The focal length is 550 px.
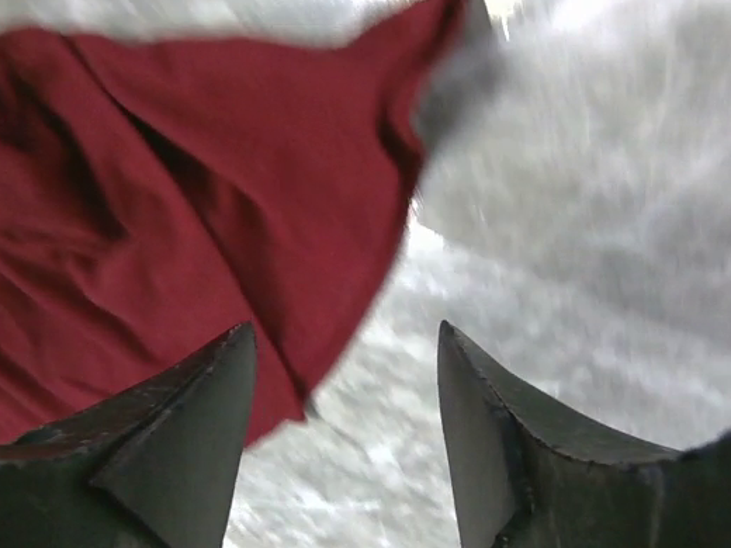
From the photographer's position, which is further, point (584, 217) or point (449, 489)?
point (449, 489)

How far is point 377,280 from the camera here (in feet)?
0.653

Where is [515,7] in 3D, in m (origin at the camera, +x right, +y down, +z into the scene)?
(0.041, -0.073, 0.150)

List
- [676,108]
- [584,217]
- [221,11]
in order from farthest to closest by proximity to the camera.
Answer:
[221,11] > [584,217] > [676,108]

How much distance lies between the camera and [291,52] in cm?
16.8

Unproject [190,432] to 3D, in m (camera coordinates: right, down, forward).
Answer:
(-0.030, 0.027, 0.096)

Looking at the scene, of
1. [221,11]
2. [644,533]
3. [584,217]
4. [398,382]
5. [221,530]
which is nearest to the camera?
[644,533]

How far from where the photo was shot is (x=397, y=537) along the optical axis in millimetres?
247

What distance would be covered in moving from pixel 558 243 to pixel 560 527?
12.4cm

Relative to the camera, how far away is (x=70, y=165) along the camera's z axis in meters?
0.212

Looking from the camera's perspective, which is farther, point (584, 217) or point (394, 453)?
point (394, 453)

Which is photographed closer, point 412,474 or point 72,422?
point 72,422

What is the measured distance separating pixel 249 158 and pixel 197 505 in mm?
123

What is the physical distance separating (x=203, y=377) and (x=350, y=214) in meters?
0.098

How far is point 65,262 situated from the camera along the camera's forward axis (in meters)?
0.261

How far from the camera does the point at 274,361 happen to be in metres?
0.227

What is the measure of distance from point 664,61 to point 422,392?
0.442ft

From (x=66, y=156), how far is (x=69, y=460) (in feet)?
0.603

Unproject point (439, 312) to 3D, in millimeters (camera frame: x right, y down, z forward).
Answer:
(26, 14, 196)

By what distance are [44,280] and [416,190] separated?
0.198m

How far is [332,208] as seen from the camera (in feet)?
0.630

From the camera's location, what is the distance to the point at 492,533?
0.084 m

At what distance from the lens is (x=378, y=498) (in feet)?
0.800
